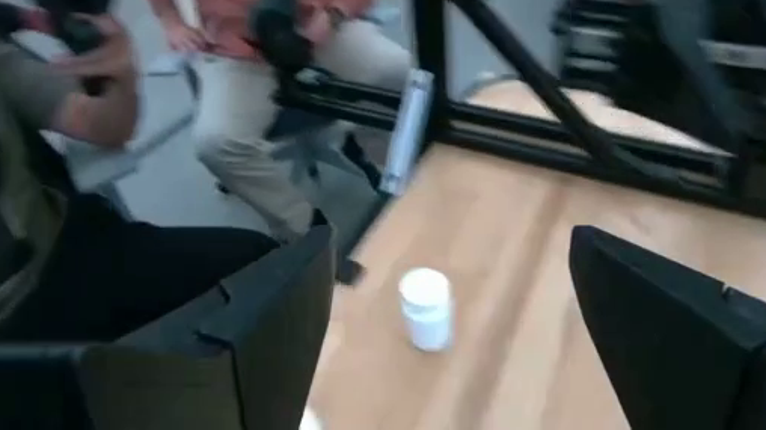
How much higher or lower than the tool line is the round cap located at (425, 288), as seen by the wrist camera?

18.1 centimetres down relative to the gripper axis.

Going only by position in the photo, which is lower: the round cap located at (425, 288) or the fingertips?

In the photo, the round cap located at (425, 288) appears lower than the fingertips.

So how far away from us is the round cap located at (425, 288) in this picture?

About 39.5 centimetres.

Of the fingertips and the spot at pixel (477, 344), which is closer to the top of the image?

The fingertips are closer to the top edge than the spot at pixel (477, 344).

